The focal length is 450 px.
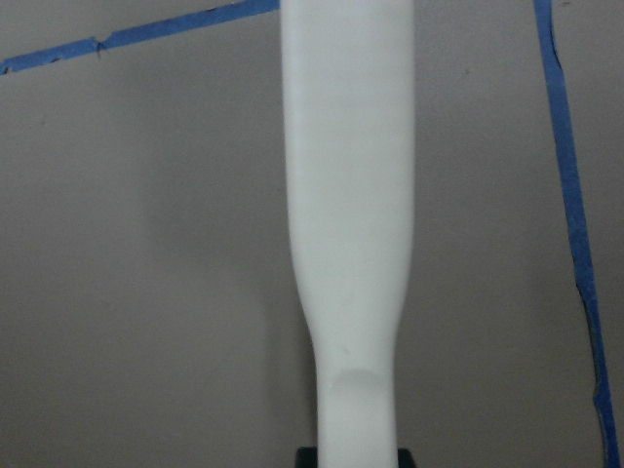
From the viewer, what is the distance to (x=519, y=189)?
25.8 cm

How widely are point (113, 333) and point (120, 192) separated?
93 millimetres

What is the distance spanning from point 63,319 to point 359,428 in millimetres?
258

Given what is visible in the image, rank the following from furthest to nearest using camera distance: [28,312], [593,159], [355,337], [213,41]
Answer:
[28,312] → [213,41] → [593,159] → [355,337]

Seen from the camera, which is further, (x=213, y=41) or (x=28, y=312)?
(x=28, y=312)

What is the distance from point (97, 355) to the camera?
0.297 meters

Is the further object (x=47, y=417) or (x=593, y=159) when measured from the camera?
(x=47, y=417)

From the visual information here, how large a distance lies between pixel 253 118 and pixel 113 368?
0.611 ft

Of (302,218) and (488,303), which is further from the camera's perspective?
(488,303)

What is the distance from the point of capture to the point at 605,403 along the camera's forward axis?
254mm

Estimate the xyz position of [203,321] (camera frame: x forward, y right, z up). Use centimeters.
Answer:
(28.7, -7.0, -5.6)

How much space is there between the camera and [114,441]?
29.7cm

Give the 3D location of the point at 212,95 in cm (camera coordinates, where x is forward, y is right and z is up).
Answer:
(28.1, -6.3, 8.6)

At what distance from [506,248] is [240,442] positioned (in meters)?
0.202

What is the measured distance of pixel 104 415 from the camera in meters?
0.298

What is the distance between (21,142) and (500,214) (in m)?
0.309

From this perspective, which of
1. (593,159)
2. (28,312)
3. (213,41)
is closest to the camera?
(593,159)

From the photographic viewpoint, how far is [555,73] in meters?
0.253

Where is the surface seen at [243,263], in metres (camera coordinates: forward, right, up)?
(0.282, -0.044, -0.020)

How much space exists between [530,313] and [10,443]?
1.152 feet

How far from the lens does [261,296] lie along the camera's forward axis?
28.1 cm

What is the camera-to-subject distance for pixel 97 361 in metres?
0.298

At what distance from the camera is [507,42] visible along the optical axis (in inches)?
10.06
